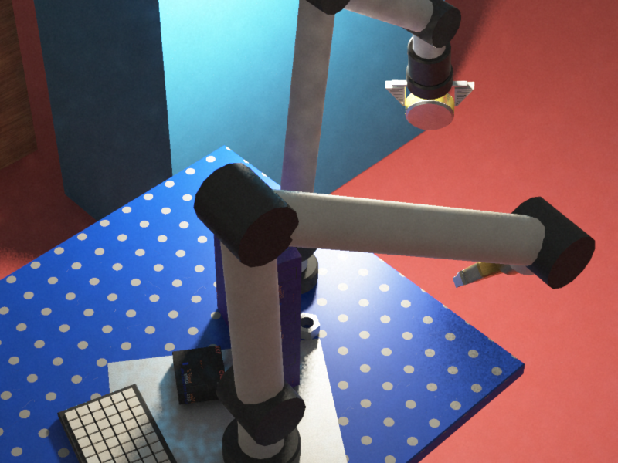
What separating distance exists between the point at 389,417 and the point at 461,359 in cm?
17.1

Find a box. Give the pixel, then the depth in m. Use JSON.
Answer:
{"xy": [198, 373], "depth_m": 2.065}

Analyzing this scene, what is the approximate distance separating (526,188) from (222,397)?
1684mm

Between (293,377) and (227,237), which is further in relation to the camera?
(293,377)

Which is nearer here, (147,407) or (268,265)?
(268,265)

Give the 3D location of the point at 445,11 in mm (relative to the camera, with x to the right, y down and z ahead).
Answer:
(213, -344, 2041)

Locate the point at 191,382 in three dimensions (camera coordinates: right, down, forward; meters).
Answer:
(-0.185, 0.237, 2.053)

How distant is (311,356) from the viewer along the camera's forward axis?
2.128m

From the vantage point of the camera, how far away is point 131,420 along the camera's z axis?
6.597ft

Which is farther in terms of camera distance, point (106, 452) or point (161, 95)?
point (161, 95)

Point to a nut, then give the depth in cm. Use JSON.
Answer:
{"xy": [311, 322], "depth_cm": 216.8}

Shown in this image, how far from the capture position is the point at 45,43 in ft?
9.796

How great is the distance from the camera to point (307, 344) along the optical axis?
2.146m

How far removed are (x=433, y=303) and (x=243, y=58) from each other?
33.30 inches

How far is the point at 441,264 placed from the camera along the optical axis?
319.3cm

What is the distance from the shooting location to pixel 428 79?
2163mm

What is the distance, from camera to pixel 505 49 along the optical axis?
380.9cm

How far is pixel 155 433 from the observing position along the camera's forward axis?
1.999 meters

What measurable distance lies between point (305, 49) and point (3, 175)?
1.682 meters
